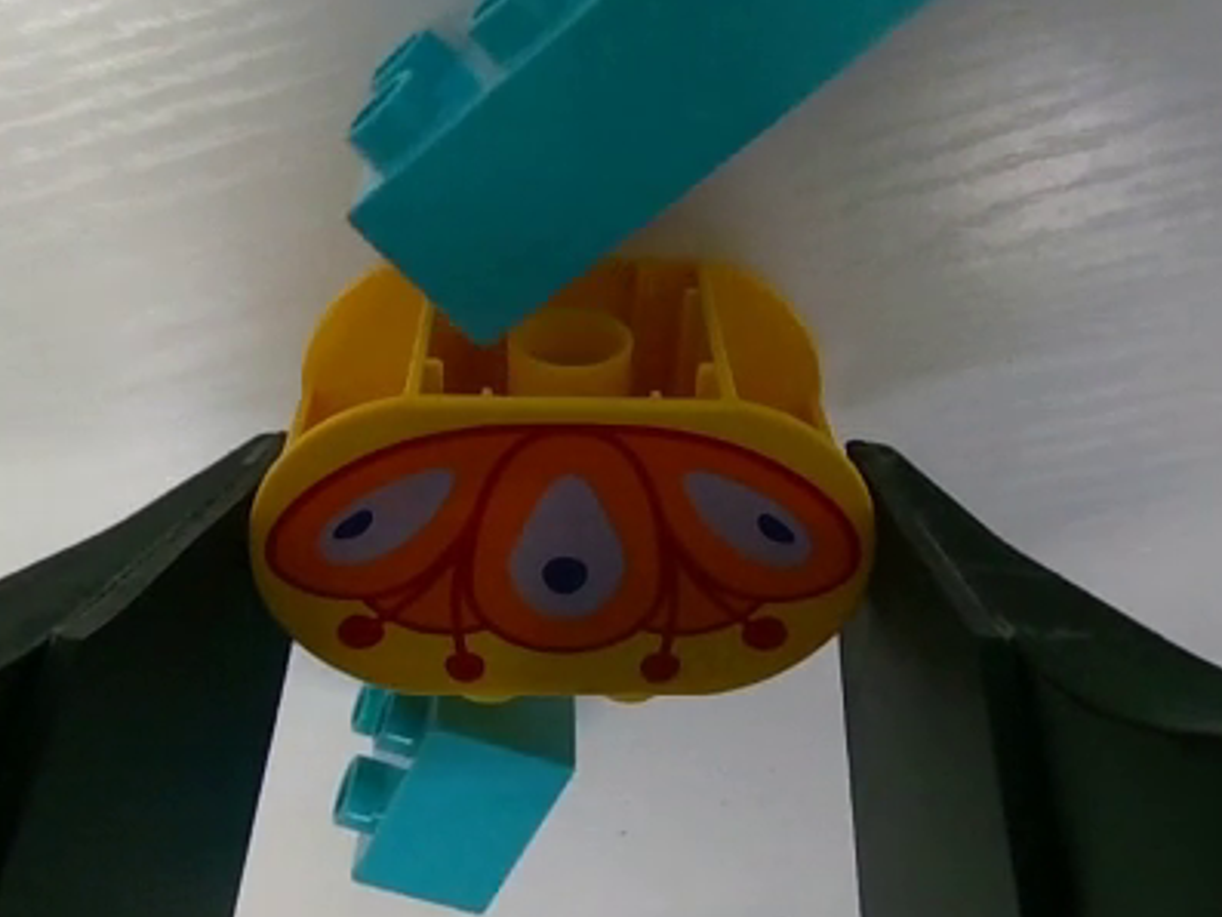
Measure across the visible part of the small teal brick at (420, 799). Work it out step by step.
Real span ≈ 2.9 cm
Edge pixels: (338, 794), (553, 808)
Span in the image = √((553 - 338)² + (808 - 794)²) = 215 px
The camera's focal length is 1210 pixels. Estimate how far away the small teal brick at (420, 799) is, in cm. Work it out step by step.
Distance = focal length · real span / span in the image = 1210 · 2.9 / 215 = 16.3 cm
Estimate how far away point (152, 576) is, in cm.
10.2
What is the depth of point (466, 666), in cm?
12.7
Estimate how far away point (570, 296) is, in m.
0.140
